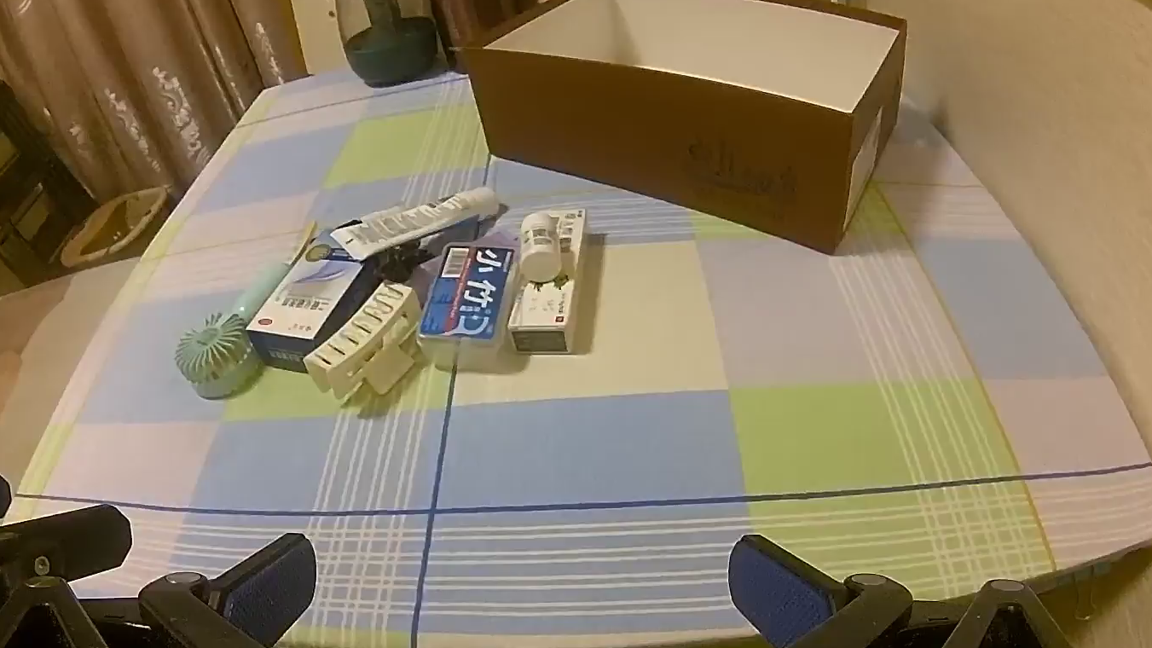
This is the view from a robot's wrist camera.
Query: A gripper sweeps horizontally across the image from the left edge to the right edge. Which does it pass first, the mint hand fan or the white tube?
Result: The mint hand fan
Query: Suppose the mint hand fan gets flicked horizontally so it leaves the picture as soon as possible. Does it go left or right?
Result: Left
